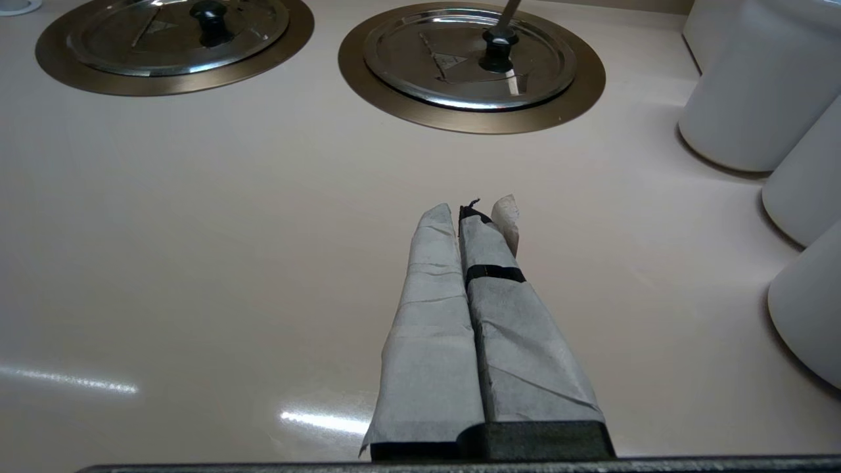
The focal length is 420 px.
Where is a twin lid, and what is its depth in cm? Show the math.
Pixel: (177, 25)
Edge pixels: (68, 38), (278, 38)
Size in pixels = 278 − 68 = 210 px
Real size ≈ 21.7 cm
Distance = focal length × real size / size in pixels = 420 × 21.7 / 210 = 43.4 cm
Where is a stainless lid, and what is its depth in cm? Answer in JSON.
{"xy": [470, 58], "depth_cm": 45.0}
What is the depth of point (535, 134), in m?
0.377
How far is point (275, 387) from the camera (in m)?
0.225
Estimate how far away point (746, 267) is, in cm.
29.0
